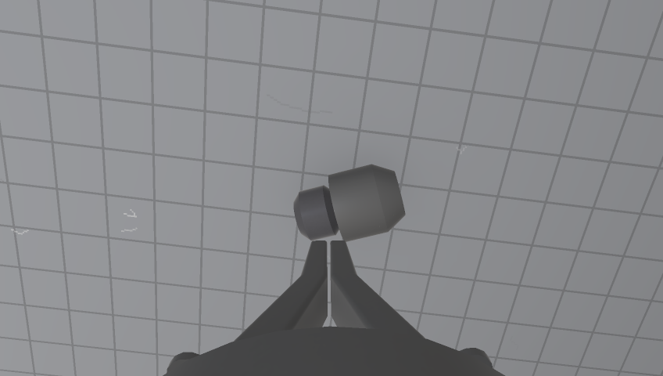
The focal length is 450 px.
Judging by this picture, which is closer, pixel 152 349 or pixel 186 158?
pixel 186 158

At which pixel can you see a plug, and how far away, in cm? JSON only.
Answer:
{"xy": [351, 204], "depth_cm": 14.5}

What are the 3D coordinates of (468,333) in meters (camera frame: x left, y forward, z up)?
(-0.058, 0.191, -0.061)

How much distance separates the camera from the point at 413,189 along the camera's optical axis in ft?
0.551

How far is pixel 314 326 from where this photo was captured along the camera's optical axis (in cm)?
9.7

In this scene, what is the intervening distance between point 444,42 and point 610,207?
8.9 centimetres

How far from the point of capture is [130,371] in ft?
0.658

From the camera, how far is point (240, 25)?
0.487ft

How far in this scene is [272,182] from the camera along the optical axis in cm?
16.8

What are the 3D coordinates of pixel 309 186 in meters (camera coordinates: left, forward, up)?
(0.008, 0.168, 0.000)

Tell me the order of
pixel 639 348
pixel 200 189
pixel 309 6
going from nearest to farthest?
pixel 309 6 < pixel 200 189 < pixel 639 348

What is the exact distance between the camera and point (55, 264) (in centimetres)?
18.2

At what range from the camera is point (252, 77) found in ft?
0.507

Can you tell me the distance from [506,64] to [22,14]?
0.160 metres

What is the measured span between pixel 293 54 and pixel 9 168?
11.4cm

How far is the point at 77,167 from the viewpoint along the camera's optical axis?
167 mm

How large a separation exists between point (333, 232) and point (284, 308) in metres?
0.066

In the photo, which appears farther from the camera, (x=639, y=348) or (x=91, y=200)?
(x=639, y=348)
